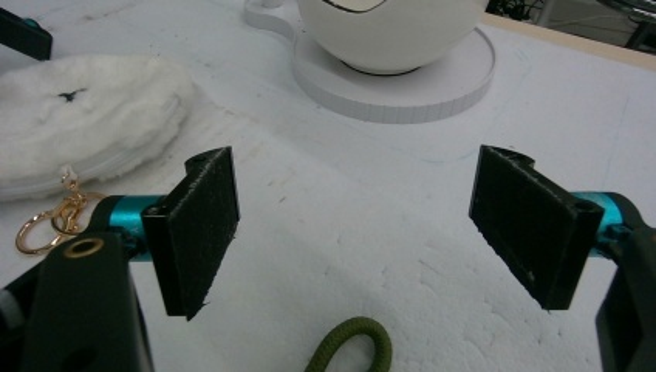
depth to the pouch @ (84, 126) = 0.205 m
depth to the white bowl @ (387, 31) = 0.202 m
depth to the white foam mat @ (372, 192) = 0.198 m
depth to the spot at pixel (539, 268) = 0.082 m
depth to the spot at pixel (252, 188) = 0.203 m
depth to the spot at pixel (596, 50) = 0.306 m
